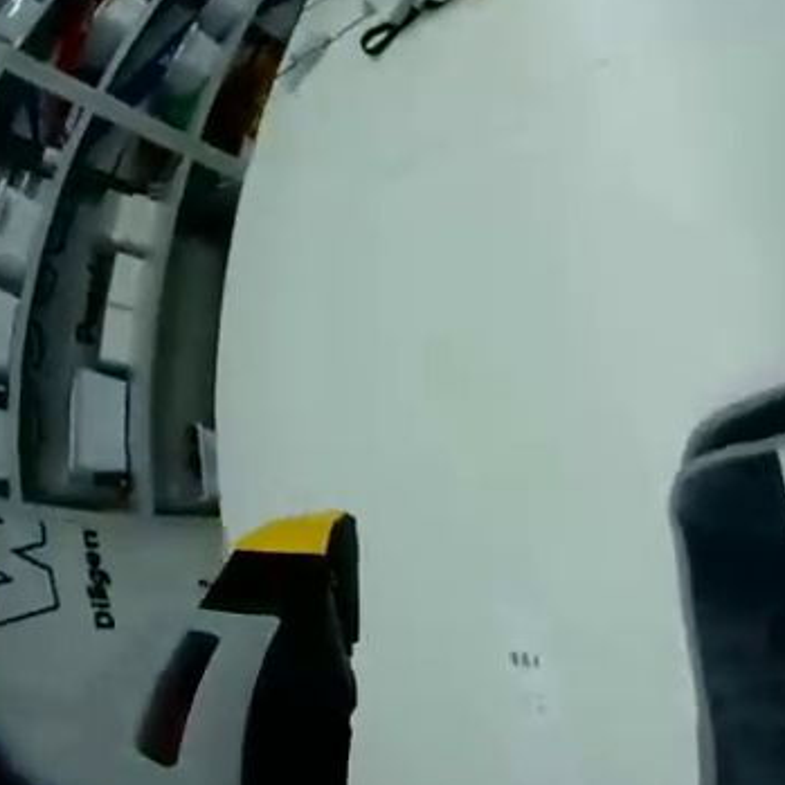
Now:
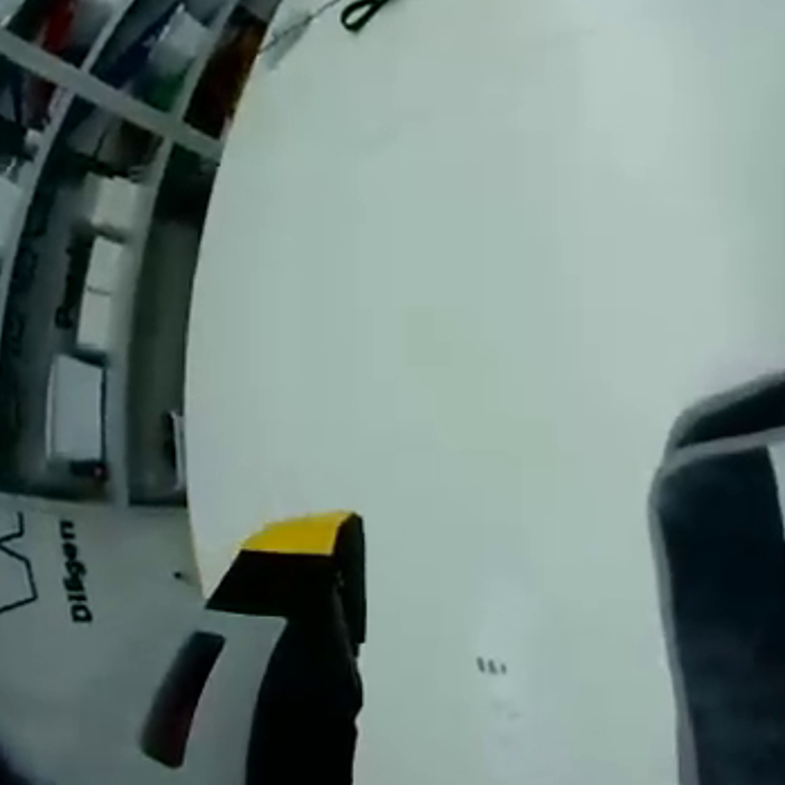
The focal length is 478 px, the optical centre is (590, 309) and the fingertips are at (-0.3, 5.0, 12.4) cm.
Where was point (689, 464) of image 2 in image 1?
[707, 468]
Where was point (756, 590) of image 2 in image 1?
[769, 584]
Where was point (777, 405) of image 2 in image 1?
out of view
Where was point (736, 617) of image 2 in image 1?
[751, 608]
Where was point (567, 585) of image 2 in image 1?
[591, 584]
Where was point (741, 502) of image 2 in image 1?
[753, 502]
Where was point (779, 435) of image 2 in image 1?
out of view
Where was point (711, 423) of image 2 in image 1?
[727, 432]
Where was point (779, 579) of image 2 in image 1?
out of view
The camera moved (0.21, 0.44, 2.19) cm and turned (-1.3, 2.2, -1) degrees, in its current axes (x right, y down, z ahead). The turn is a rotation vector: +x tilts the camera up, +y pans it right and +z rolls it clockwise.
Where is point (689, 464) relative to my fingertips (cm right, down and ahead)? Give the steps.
Same point in image 1: (707, 468)
Lens distortion: small
Corrected for the turn = (707, 468) rotated by (1.3, -2.2, 1) degrees = (684, 457)
Parallax in y = 457 - 464 = -7 px, too small to triangulate
Depth by eye ≈ 22.8 cm
Right of the camera ≈ 5.0 cm
Down from the camera ≈ 7.8 cm
Offset = (right, down, depth) - fingertips = (5.0, 7.8, 22.8) - (-0.3, 5.0, 12.4) = (5.3, 2.8, 10.4) cm
Between the fingers? no
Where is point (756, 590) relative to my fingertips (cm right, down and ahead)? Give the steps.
Same point in image 1: (769, 584)
Lens distortion: too large to triangulate
Depth by eye ≈ 20.4 cm
Right of the camera ≈ 8.5 cm
Down from the camera ≈ 14.4 cm
Offset = (right, down, depth) - fingertips = (8.5, 14.4, 20.4) - (-0.3, 5.0, 12.4) = (8.8, 9.4, 8.0) cm
Between the fingers? no
